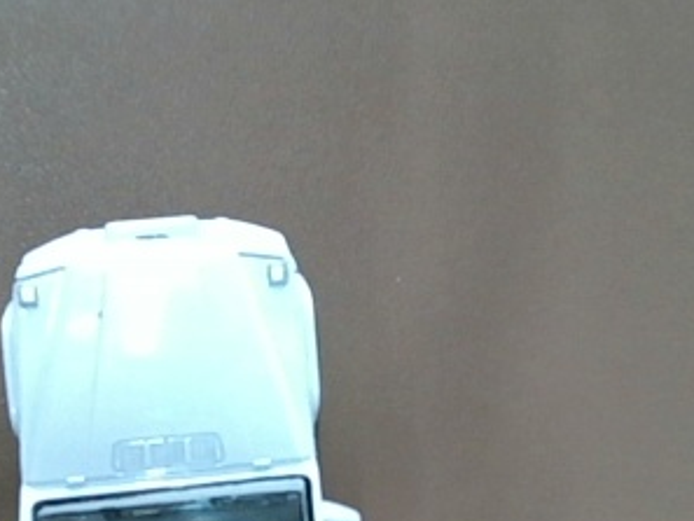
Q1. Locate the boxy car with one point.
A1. 167,421

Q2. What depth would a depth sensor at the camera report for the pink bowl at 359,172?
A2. No pink bowl in view.

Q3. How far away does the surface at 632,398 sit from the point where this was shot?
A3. 19.2 centimeters.

